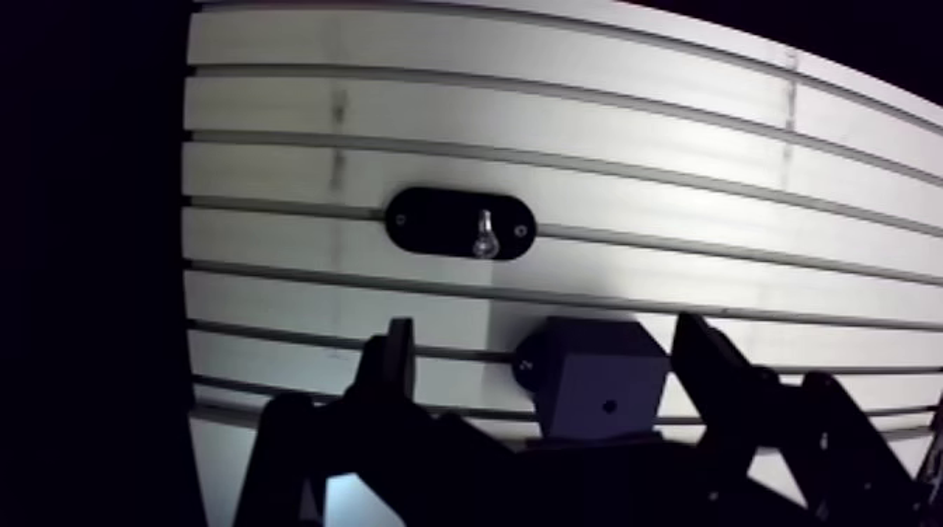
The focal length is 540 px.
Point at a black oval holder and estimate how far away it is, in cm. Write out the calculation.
Location: (421, 222)
Edge pixels: (383, 216), (538, 230)
Size in the image = √((538 - 383)² + (230 - 216)²) = 156 px
Actual size ≈ 10.7 cm
Distance from the camera = focal length × actual size / size in the image = 540 × 10.7 / 156 = 37.0 cm
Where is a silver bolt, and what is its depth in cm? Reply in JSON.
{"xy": [483, 233], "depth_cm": 35.1}
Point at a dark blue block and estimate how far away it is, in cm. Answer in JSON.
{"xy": [597, 386], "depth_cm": 33.2}
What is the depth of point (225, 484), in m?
0.421
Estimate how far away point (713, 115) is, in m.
0.361
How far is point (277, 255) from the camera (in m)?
0.383
